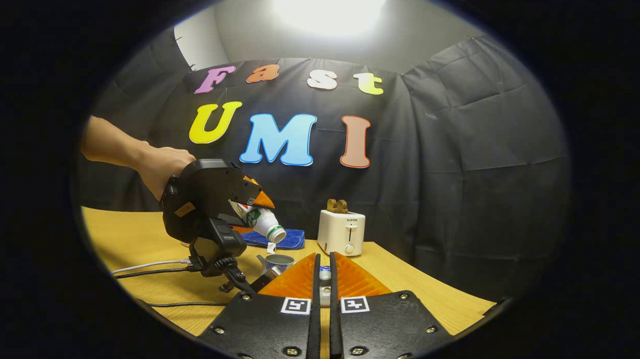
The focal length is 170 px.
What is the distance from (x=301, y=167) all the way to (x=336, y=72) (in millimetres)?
782

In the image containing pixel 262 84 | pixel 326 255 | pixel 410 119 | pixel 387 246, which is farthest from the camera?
pixel 262 84

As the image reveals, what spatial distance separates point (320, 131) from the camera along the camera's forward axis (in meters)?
0.76

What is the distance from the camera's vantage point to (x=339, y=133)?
76.8 cm

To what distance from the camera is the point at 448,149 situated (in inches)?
20.34

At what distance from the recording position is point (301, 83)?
836 mm

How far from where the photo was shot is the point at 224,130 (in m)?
0.73

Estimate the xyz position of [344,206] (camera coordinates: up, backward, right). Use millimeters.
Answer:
(-110, -576, 88)

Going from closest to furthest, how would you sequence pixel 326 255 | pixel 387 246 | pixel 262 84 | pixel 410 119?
pixel 326 255, pixel 387 246, pixel 410 119, pixel 262 84

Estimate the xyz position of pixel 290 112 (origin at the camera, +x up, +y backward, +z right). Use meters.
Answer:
(0.399, -0.783, -0.155)

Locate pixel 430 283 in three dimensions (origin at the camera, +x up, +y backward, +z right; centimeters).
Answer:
(-26.5, -23.3, 24.9)

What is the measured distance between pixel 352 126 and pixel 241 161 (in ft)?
1.91

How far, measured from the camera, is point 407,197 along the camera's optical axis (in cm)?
65.3

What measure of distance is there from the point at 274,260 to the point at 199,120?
3.111 ft

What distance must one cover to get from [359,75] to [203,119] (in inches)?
40.85

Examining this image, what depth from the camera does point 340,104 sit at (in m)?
0.81

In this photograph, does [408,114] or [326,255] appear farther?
[408,114]

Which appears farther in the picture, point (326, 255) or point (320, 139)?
point (320, 139)

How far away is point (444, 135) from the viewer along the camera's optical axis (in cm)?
53.6

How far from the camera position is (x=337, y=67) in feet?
2.90

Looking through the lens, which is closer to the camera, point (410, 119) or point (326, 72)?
point (410, 119)

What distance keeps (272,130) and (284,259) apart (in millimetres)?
667

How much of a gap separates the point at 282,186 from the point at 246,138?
0.34 meters
